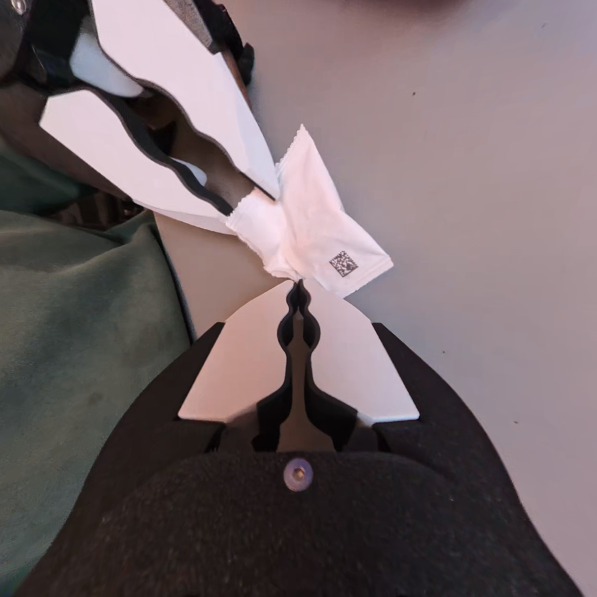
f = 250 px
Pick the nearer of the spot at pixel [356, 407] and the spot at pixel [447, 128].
the spot at pixel [356, 407]
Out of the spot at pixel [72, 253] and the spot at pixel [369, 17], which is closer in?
the spot at pixel [369, 17]
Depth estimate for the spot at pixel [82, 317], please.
20.7 cm
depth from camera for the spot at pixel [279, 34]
13.9 cm
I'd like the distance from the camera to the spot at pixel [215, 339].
8.8 cm
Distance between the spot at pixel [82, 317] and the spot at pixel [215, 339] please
19.1 cm
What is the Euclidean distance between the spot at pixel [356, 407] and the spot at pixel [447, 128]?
10.4 cm
